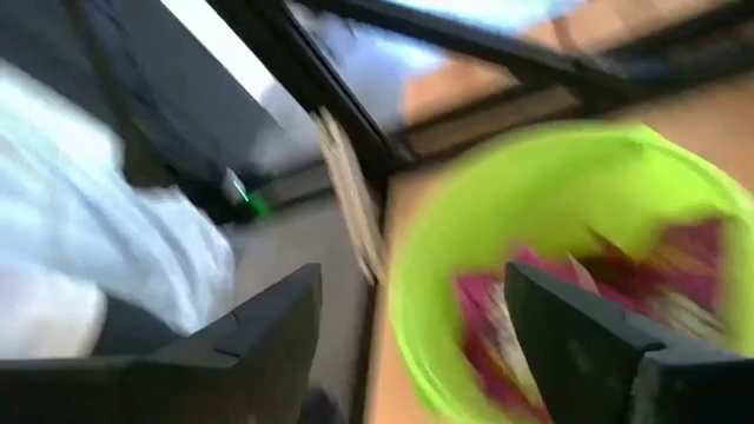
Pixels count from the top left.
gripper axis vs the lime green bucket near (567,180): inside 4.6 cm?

no

